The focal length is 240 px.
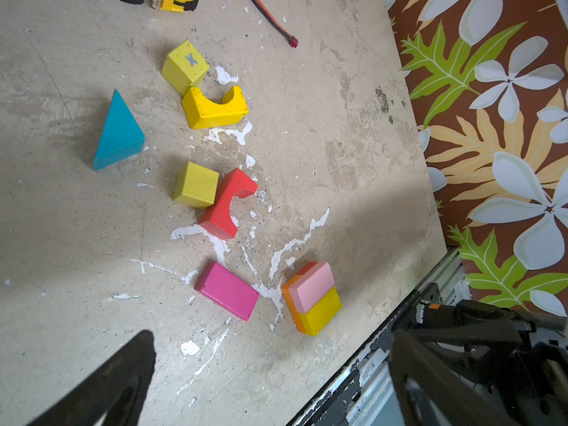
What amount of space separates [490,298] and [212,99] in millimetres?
803

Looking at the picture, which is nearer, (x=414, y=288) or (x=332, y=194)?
(x=332, y=194)

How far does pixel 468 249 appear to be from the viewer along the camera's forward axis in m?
0.674

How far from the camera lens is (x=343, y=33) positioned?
0.467m

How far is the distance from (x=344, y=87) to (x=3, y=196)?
0.461 m

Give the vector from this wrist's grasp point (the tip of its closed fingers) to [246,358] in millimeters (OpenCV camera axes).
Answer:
(-34, 92, 154)

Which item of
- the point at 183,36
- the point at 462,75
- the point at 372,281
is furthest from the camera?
the point at 462,75

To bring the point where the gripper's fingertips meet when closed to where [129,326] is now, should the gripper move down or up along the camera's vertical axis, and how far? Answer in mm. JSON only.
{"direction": "down", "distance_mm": 36}

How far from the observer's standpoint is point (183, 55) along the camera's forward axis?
216mm

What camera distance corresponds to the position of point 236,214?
26.3 cm

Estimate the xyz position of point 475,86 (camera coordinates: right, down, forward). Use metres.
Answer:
(0.458, -0.283, 0.594)

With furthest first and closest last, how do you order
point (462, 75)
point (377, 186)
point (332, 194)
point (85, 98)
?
point (462, 75) → point (377, 186) → point (332, 194) → point (85, 98)

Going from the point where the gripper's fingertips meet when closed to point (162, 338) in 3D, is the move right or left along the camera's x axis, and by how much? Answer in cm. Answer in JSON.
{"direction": "left", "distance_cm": 9.9}

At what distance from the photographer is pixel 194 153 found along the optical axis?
242mm

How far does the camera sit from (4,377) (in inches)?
5.61

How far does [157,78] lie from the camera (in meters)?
0.228

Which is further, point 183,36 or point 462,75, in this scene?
point 462,75

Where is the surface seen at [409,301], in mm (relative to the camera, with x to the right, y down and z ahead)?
(241, 159, 477)

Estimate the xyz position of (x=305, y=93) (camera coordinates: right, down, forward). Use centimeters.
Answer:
(3.2, -17.2, 36.7)

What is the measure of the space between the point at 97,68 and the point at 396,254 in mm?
504

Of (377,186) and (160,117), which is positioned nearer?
(160,117)

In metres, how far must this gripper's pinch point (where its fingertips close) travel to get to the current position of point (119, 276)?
0.159

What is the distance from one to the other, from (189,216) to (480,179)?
707 millimetres

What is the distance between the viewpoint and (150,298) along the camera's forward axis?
7.87 inches

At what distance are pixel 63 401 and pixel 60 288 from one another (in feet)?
0.487

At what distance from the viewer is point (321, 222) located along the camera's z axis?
0.349m

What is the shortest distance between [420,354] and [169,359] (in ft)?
0.666
